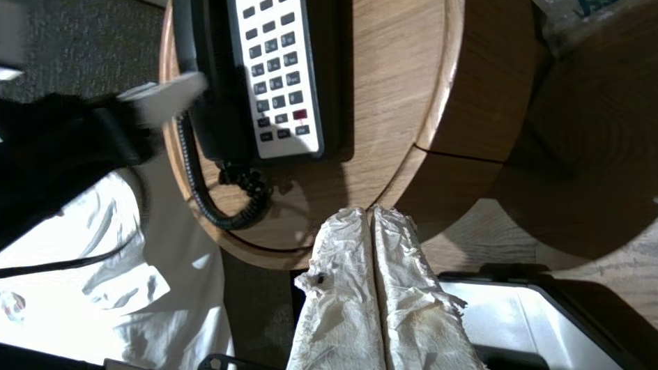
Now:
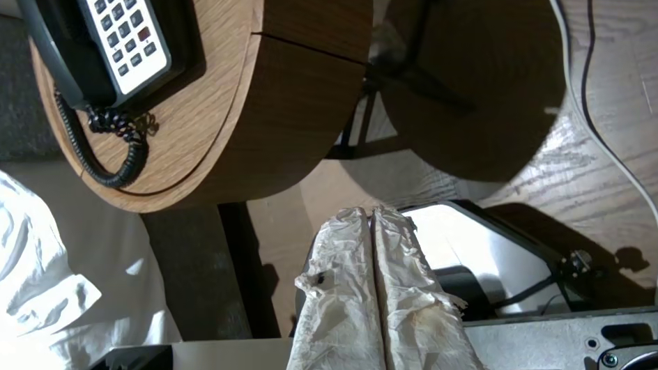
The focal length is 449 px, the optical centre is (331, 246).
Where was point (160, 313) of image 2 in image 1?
[216, 309]
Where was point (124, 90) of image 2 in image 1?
[262, 155]
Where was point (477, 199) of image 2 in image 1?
[554, 268]
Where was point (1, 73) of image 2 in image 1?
[113, 57]
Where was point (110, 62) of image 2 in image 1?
[254, 124]
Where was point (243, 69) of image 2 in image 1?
[397, 175]
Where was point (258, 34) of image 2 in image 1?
[423, 151]
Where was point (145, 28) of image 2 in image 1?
[302, 110]
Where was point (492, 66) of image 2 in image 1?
[607, 139]
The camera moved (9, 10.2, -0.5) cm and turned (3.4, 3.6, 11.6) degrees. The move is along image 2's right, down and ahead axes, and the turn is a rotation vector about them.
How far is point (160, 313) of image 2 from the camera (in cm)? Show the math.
Same point in image 1: (216, 309)
Lens distortion: small
With the camera's turn undone = (216, 309) rotated by (-3.4, -3.6, -11.6) degrees = (202, 363)
Shift in y = 363 - 313 = 50 px
Pixels from centre = 363 - 246 = 117 px
Depth = (focal length · move down - pixels from centre · move ahead) / shift = (449 · 10.2 - 117 · (-0.5)) / 50 = (4579.8 - (-58.5)) / 50 = 4638.3 / 50 = 92.8 cm
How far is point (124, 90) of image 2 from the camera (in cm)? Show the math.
Same point in image 1: (262, 155)
Lens distortion: small
With the camera's turn undone = (262, 155) rotated by (-3.4, -3.6, -11.6) degrees = (219, 200)
Shift in y = 200 - 90 = 110 px
Pixels from centre = 200 - 246 = -46 px
Depth = (focal length · move down - pixels from centre · move ahead) / shift = (449 · 10.2 - (-46) · (-0.5)) / 110 = (4579.8 - 23) / 110 = 4556.8 / 110 = 41.4 cm
